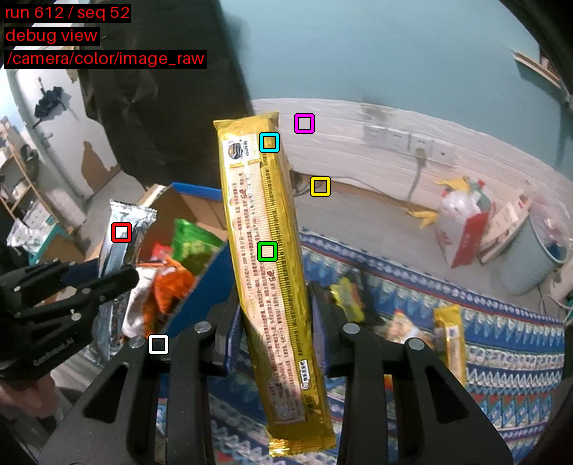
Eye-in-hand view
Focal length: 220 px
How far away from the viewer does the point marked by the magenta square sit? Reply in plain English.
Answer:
The point marked by the magenta square sits 81.8 centimetres from the camera.
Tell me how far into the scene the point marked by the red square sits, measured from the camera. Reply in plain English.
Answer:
From where the picture was taken, the point marked by the red square is about 15.2 centimetres away.
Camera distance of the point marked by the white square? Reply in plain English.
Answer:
The point marked by the white square appears at a camera distance of 6.8 centimetres.
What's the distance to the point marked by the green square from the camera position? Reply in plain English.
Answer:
The point marked by the green square sits 9.3 centimetres from the camera.
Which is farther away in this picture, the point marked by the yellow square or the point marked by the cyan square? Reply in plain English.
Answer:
Comparing the point marked by the cyan square and the point marked by the yellow square, the more distant object is the point marked by the yellow square.
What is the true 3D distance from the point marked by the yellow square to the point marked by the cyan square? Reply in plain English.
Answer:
The segment joining the point marked by the yellow square and the point marked by the cyan square has a length of 93.7 centimetres.
